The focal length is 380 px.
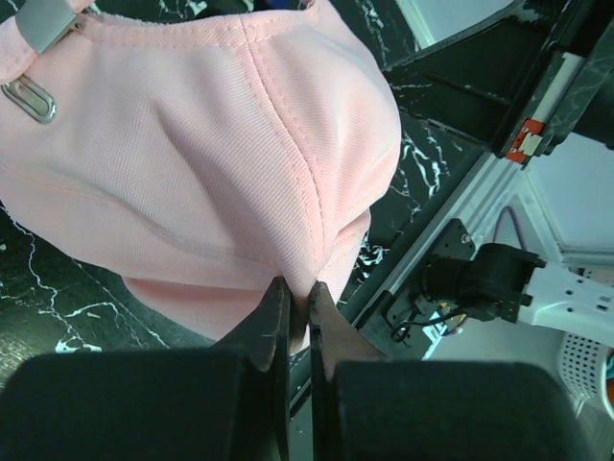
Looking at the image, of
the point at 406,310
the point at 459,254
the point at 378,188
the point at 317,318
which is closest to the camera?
the point at 317,318

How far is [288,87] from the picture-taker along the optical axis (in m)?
0.119

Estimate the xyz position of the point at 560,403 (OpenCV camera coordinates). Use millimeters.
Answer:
(21, 14, 31)

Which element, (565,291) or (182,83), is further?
(565,291)

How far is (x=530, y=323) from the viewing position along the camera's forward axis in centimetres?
40.9

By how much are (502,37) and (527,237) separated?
599mm

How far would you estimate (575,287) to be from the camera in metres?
0.393

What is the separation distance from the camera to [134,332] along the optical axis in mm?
351

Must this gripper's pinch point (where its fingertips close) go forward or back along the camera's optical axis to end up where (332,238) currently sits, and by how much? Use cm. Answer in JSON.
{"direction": "back", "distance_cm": 2.5}

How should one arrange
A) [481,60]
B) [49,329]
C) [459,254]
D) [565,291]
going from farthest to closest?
[459,254]
[565,291]
[49,329]
[481,60]

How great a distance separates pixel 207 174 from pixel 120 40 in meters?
0.057

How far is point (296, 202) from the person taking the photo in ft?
0.374

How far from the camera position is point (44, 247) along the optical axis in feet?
1.031

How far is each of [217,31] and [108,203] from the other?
0.072 metres

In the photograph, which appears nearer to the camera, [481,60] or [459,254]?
[481,60]

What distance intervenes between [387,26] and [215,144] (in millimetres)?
483

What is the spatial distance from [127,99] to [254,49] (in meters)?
0.046

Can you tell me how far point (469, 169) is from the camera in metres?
0.604

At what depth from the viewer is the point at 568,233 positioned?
28.48 inches

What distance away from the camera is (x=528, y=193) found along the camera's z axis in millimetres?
677

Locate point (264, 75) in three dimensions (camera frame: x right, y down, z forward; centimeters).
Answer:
(-1.4, -5.1, 11.9)

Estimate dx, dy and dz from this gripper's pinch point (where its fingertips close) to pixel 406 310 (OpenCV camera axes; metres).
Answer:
(0.137, 0.087, 0.367)

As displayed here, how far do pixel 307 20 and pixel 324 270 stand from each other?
0.089 m

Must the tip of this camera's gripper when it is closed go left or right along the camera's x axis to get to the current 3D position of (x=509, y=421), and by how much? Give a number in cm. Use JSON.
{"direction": "right", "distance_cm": 1.8}

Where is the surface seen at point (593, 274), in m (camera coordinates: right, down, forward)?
(0.551, 0.078, 0.714)

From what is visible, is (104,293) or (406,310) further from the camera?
(406,310)

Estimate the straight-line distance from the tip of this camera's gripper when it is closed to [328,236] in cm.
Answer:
3.4
